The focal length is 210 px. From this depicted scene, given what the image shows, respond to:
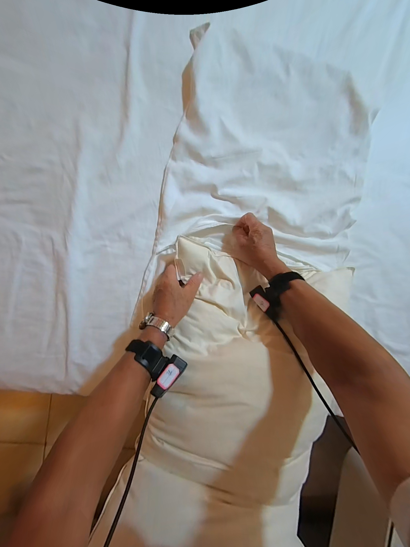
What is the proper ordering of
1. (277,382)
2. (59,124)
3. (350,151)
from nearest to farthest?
(277,382) < (59,124) < (350,151)

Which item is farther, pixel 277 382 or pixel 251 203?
pixel 251 203

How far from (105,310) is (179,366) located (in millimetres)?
252

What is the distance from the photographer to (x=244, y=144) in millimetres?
512

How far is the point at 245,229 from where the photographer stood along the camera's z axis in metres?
0.493

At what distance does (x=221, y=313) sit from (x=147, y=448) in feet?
1.017

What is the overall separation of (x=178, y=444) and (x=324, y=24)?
1.016m

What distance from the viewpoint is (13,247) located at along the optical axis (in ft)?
1.565

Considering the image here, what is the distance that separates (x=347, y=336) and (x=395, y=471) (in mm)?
132

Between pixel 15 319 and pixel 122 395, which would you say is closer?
pixel 122 395

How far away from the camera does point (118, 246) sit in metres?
0.503

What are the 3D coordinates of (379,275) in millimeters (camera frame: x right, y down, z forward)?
(491, 6, 578)

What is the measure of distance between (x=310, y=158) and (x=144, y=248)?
483mm

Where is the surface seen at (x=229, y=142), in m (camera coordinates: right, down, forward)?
(0.061, -0.322, 0.505)

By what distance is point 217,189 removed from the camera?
50.6cm

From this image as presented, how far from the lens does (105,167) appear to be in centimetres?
48.7

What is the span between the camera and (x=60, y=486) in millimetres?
234

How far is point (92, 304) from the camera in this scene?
493mm

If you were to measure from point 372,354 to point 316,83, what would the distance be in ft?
2.106

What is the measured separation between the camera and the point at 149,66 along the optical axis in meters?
0.483

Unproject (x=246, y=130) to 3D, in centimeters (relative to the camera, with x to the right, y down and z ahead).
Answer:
(10.3, -35.9, 51.5)

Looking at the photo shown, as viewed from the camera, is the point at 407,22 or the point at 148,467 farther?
the point at 407,22

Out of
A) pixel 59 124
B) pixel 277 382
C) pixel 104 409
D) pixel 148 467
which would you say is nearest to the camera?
pixel 104 409
